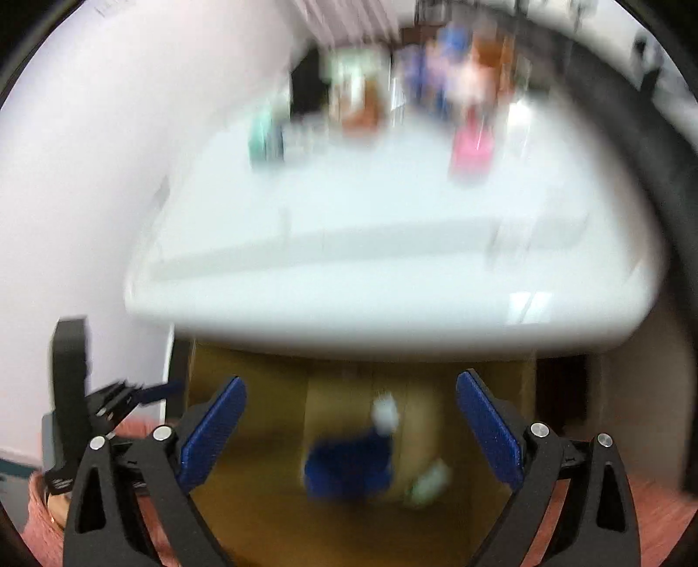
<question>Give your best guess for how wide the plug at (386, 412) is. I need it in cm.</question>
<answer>About 5 cm.</answer>
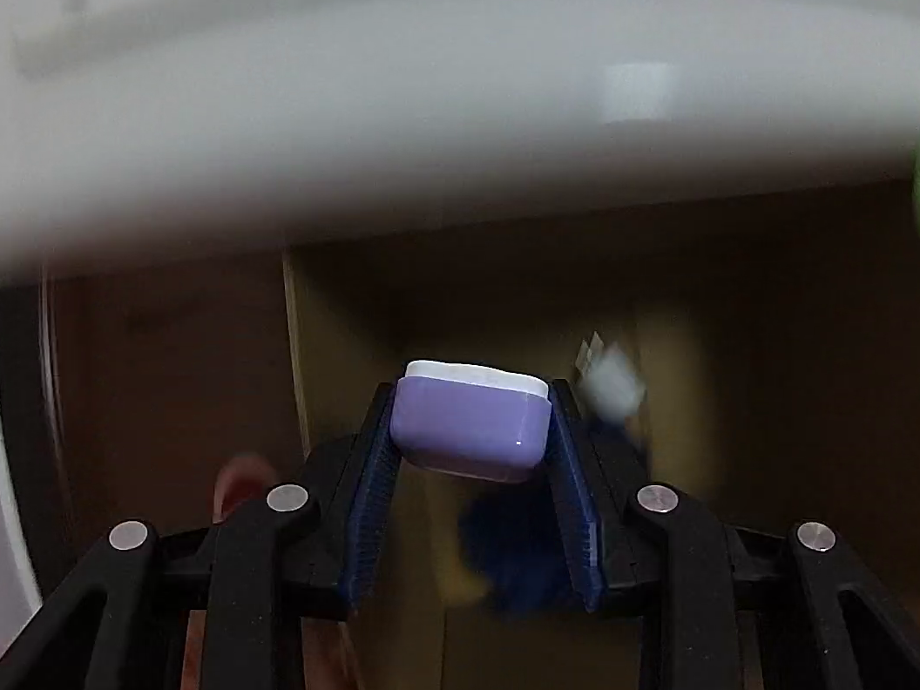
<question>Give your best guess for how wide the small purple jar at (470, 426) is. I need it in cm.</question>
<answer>About 3 cm.</answer>
